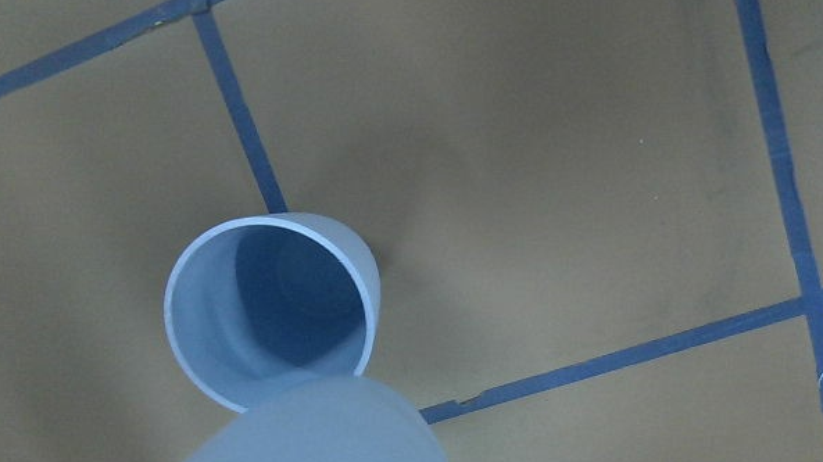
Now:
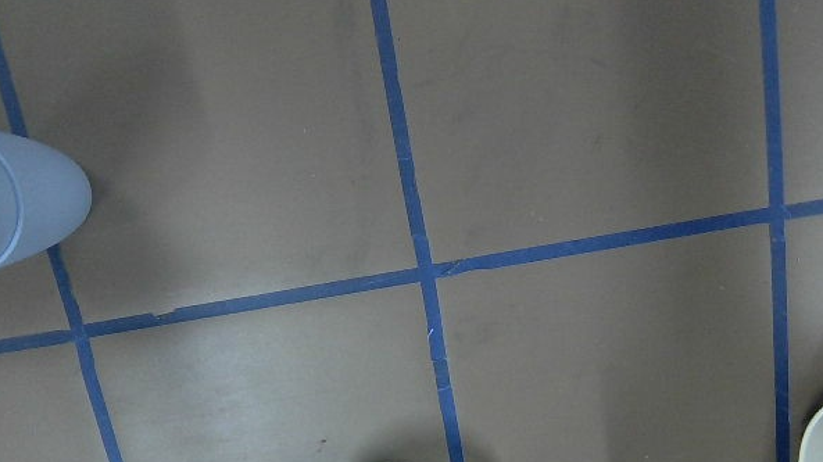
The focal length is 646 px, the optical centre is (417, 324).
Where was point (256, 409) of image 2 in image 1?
out of view
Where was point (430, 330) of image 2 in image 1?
[821, 375]
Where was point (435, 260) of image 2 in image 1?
out of view
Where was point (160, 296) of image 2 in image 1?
[462, 378]
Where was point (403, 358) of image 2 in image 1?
[783, 415]
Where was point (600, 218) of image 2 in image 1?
out of view
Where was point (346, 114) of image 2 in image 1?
[696, 110]
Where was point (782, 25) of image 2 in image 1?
out of view
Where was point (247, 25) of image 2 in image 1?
[557, 17]
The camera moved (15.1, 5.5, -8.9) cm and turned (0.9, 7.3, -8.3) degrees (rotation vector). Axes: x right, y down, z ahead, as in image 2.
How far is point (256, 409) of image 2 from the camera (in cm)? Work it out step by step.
Match in image 1: out of view, so can't triangulate
Depth by eye: about 46.3 cm
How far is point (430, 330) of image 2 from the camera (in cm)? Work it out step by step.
Match in image 1: (821, 375)
Lens distortion: small
Corrected for the turn = (821, 375) rotated by (-0.9, -7.3, 8.3) degrees = (704, 430)
Parallax in x = 704 - 430 = 274 px
Pixels from centre = 704 - 417 = 287 px
Depth = (focal length * move right - pixels from centre * move ahead) / parallax = (646 * 15.1 - 287 * (-8.9)) / 274 = (9754.6 - (-2554.3)) / 274 = 12308.9 / 274 = 44.9 cm
